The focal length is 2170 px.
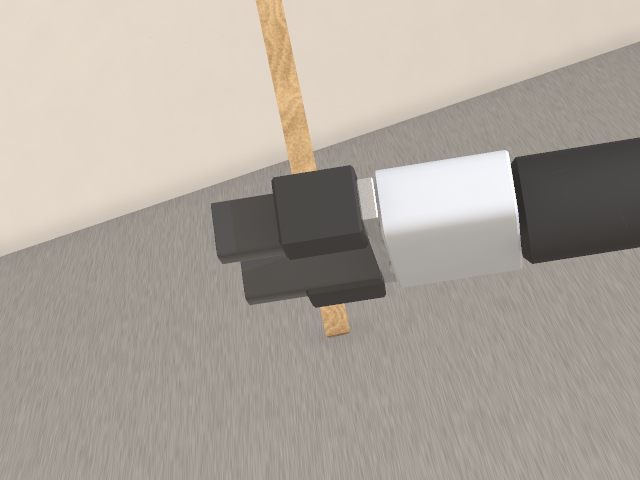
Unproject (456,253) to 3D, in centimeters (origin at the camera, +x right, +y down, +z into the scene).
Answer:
(5.1, 0.5, 81.2)

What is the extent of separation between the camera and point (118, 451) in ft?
8.93

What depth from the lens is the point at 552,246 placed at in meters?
0.80

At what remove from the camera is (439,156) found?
3.88 m

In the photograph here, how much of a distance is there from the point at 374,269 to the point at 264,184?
122.05 inches

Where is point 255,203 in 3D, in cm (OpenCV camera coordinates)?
(-2.3, -1.3, 78.3)

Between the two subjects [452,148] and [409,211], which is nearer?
[409,211]

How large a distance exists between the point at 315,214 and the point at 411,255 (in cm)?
5.4

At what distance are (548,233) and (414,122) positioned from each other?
3.40 m

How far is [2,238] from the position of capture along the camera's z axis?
3.81 meters

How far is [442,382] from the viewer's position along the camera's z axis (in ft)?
8.95

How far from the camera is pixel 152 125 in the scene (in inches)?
155.01

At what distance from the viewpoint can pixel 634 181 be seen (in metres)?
0.79

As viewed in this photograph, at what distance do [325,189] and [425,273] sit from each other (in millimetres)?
83

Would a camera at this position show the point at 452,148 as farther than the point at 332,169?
Yes

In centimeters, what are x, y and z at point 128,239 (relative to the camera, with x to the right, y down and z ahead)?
(-33.1, -0.1, 375.1)

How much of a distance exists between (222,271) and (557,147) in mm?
691

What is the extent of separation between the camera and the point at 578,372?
2664mm

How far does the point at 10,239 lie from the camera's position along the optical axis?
3.82 meters

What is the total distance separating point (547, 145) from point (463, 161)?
304.4cm
